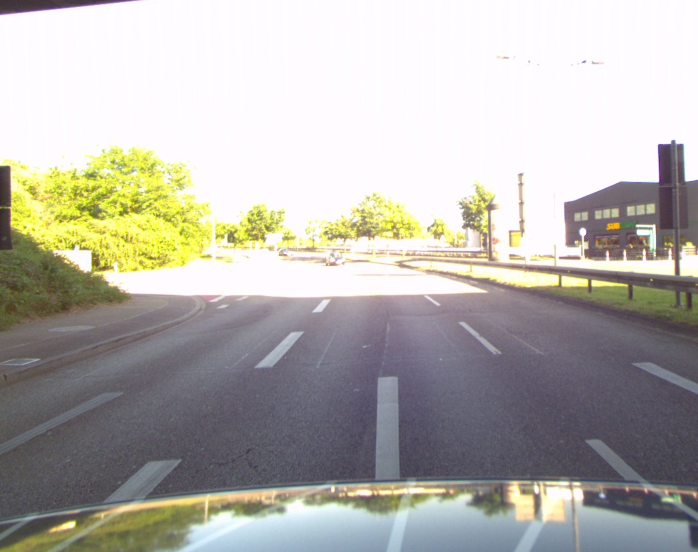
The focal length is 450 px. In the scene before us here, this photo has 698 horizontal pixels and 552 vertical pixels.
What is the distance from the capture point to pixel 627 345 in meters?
7.03

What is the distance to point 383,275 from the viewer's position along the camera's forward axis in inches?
1207

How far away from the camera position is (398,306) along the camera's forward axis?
13464mm

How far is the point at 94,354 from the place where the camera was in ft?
28.2

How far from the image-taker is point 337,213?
75.2 meters

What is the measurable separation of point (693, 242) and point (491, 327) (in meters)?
38.8

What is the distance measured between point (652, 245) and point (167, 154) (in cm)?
5761

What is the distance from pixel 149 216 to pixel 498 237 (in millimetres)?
37039

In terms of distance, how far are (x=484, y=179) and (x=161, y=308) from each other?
44689 mm

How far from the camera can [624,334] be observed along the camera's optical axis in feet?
25.4

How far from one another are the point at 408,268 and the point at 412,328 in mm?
27192

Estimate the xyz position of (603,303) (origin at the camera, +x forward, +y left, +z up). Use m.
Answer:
(10.30, -6.28, -0.67)

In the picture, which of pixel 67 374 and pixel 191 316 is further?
pixel 191 316

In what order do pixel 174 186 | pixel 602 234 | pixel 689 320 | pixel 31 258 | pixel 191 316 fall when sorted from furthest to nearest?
pixel 174 186 > pixel 602 234 > pixel 31 258 > pixel 191 316 > pixel 689 320

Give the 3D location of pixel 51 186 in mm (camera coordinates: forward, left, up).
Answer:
(58060, 33807, 10622)

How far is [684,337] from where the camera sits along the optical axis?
6.68m

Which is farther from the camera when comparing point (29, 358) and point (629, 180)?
point (629, 180)

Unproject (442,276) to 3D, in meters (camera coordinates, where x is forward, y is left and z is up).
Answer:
(25.81, -5.69, -0.01)

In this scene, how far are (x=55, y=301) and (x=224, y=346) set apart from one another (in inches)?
276

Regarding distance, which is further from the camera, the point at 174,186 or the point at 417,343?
the point at 174,186

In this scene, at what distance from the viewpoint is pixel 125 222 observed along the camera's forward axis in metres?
46.8

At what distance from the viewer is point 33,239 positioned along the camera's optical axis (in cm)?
1683

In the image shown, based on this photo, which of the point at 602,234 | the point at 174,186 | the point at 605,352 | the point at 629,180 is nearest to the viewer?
the point at 605,352
